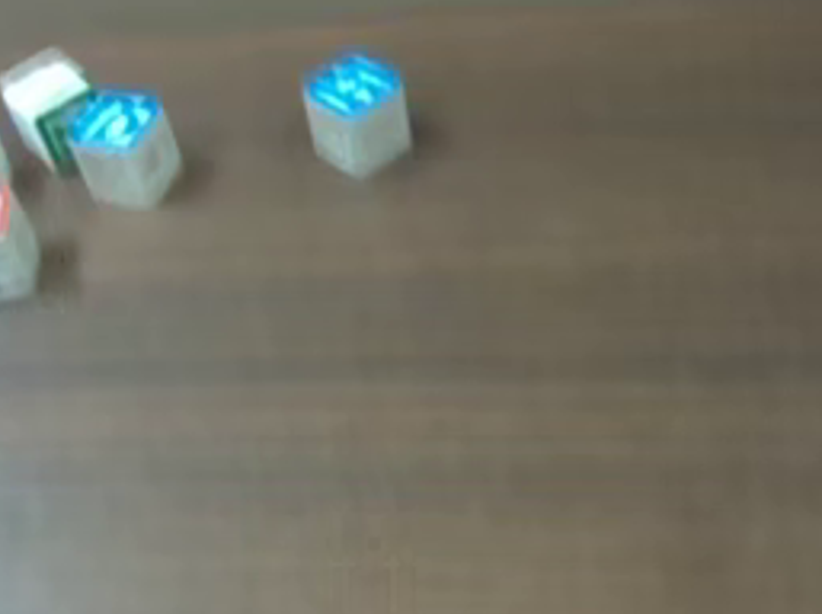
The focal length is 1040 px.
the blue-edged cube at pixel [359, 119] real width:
3.8 centimeters
